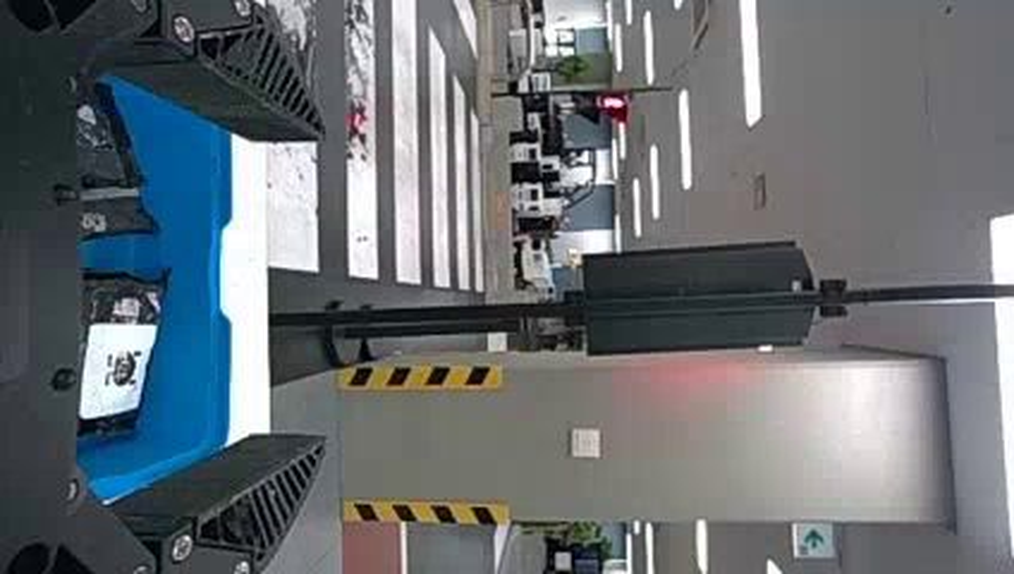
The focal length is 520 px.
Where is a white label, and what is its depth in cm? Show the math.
Pixel: (120, 343)
Edge pixels: (113, 415), (122, 327)
Span in the image = sqrt((122 - 113)**2 + (415 - 327)**2) = 88 px
True span ~ 6.5 cm
Distance = focal length * true span / span in the image = 520 * 6.5 / 88 = 38.4 cm
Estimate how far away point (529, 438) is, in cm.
236.3
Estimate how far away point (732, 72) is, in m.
4.543
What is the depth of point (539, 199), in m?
8.528
